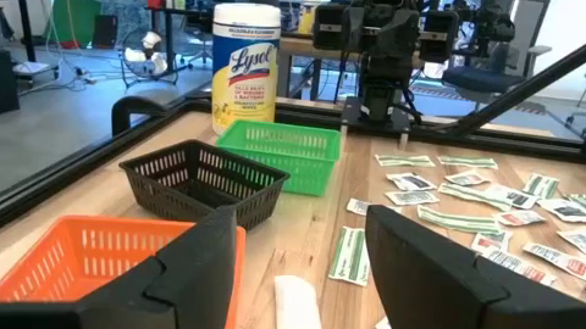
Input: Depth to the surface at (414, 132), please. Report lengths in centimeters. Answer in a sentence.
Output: In camera coordinates, the surface at (414, 132) has a depth of 73.9 cm.
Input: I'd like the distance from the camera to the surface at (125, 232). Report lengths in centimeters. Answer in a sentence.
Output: The camera sees the surface at (125, 232) at a depth of 31.9 cm.
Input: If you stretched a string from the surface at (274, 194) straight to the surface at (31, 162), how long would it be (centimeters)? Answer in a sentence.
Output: A string stretched from the surface at (274, 194) to the surface at (31, 162) would measure 251.6 cm.
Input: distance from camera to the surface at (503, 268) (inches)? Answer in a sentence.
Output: Relative to the camera, the surface at (503, 268) sits at a depth of 2.8 in.
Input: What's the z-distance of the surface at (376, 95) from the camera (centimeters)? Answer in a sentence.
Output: The camera is separated from the surface at (376, 95) by 72.5 cm.
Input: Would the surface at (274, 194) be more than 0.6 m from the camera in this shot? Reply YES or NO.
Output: NO.
